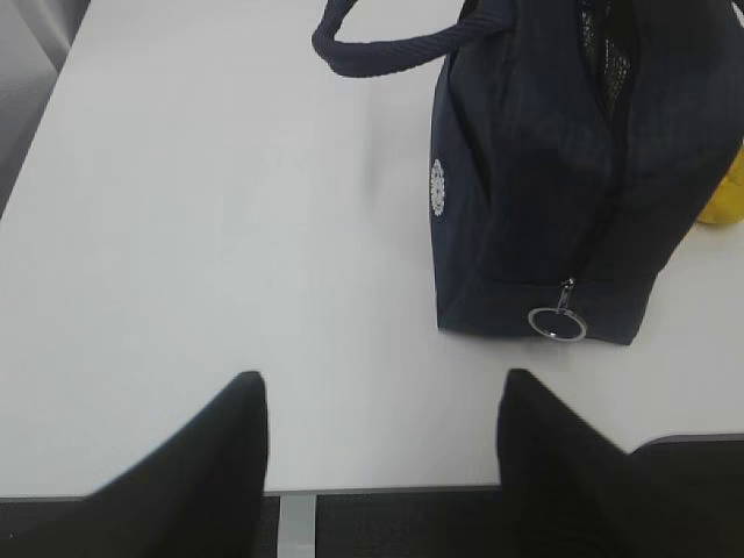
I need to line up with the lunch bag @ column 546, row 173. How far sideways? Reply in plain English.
The sideways correction needed to align the end effector with the lunch bag @ column 546, row 173 is 6.5 centimeters to the right.

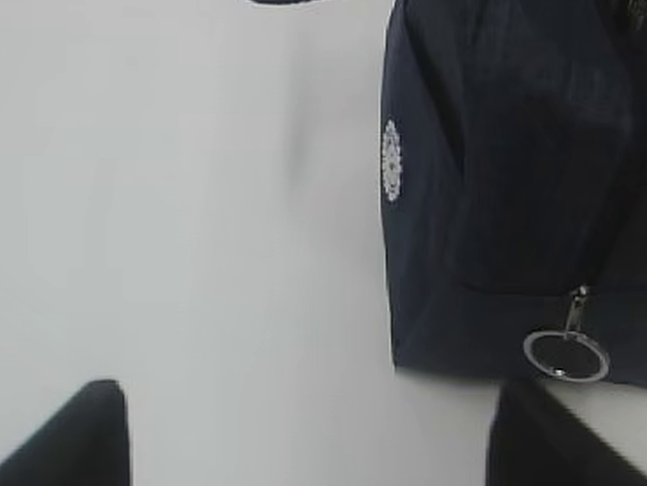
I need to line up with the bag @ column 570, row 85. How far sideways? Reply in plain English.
The sideways correction needed to align the end effector with the bag @ column 570, row 85 is 7.2 centimeters to the right.

